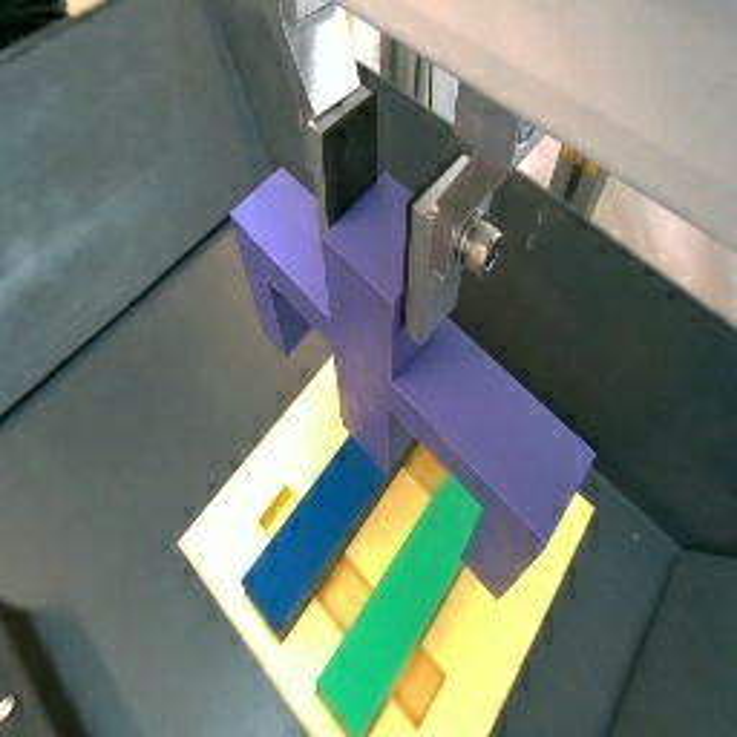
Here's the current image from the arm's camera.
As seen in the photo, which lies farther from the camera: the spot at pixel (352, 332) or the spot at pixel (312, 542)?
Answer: spot at pixel (312, 542)
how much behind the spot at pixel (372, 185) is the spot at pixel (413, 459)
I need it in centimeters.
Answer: 22.6
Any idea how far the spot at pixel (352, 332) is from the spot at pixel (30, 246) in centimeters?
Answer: 44.5
